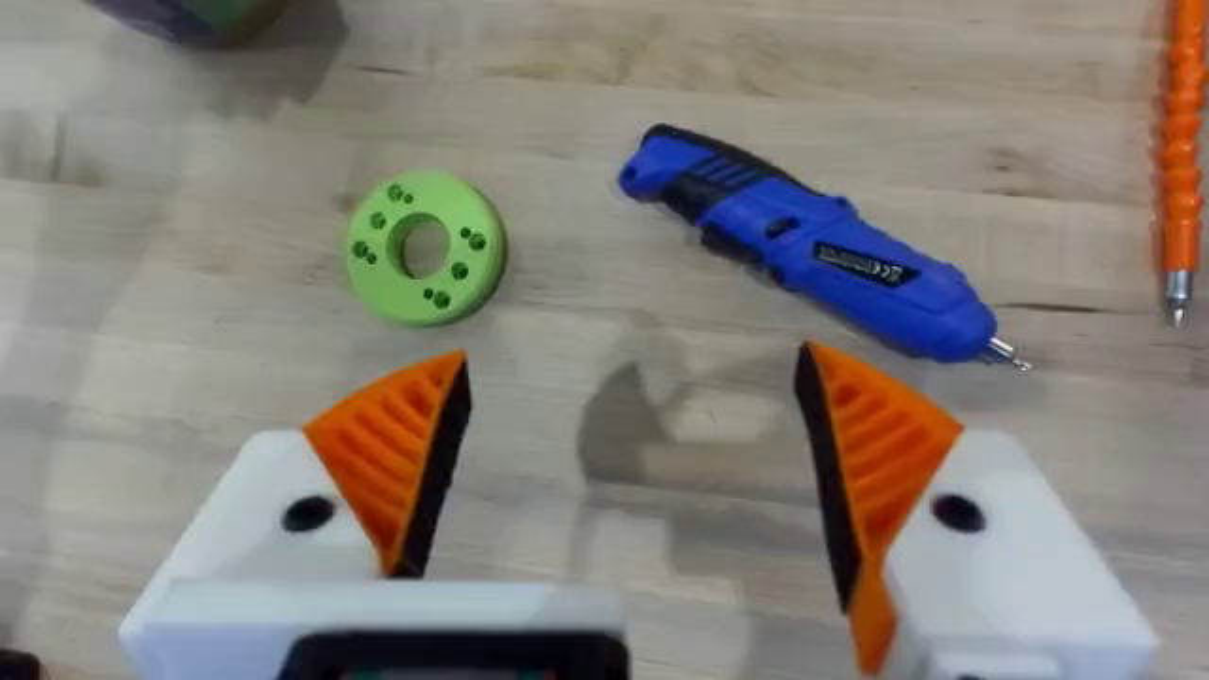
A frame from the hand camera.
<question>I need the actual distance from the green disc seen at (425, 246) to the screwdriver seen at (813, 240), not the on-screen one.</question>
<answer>21.9 centimeters</answer>
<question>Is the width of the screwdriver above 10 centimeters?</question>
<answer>nope</answer>
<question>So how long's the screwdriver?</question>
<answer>22.6 centimeters</answer>
